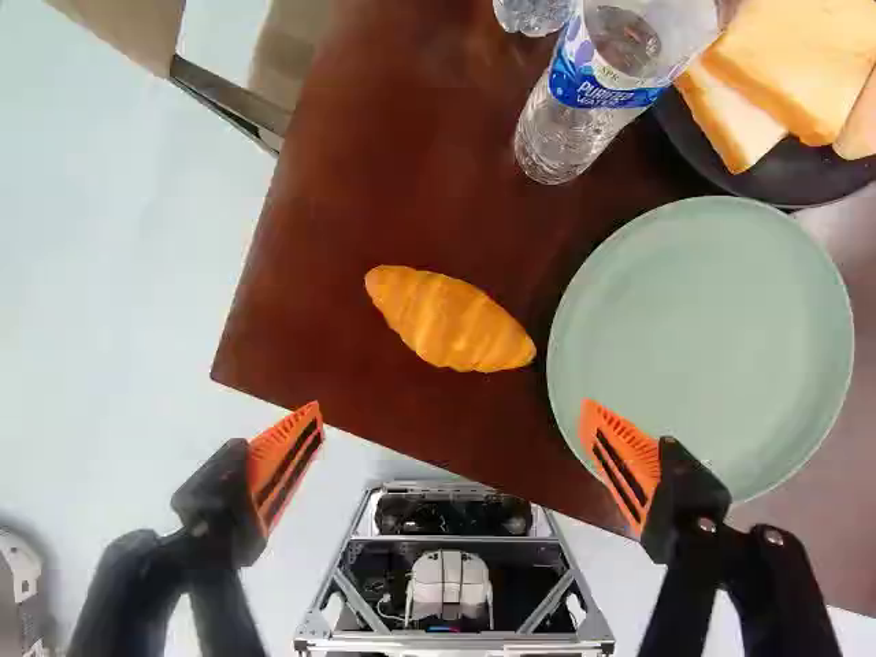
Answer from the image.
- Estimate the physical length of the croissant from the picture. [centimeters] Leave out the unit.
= 14
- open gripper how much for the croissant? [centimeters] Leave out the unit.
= 7
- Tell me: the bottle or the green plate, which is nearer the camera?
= bottle
